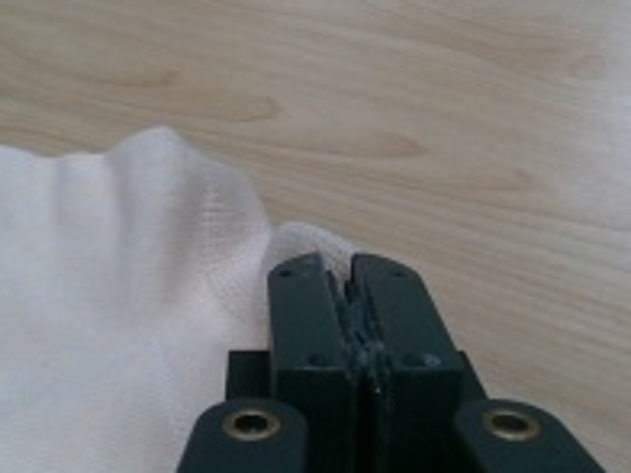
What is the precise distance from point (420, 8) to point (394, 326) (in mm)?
208

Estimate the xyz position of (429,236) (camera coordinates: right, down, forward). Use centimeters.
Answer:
(3.2, 0.0, 20.1)

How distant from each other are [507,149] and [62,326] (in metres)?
0.14

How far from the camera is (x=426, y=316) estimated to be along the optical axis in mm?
90

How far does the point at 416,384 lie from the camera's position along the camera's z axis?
3.06 inches

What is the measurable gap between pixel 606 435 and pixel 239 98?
0.15m

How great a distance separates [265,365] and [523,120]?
0.17m

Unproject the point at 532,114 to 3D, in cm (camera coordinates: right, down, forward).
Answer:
(7.0, -3.9, 23.1)

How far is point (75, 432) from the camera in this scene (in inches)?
4.49

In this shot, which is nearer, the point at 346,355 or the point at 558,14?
the point at 346,355

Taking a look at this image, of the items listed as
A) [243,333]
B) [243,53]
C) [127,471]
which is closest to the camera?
[127,471]

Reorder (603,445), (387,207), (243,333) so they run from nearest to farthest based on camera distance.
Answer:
(243,333) < (603,445) < (387,207)

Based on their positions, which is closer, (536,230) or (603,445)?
(603,445)

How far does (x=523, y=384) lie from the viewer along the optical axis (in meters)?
0.17

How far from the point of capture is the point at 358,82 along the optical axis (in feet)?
0.80

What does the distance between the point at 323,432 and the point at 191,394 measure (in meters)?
0.04

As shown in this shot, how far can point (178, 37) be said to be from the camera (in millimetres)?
265

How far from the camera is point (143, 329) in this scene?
13.3 cm

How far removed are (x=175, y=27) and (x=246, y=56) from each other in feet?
0.11

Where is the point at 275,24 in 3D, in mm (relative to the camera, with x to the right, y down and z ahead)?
(-15, -79, 267)

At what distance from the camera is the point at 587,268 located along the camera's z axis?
0.630ft

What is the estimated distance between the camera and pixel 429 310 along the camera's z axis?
0.299 feet
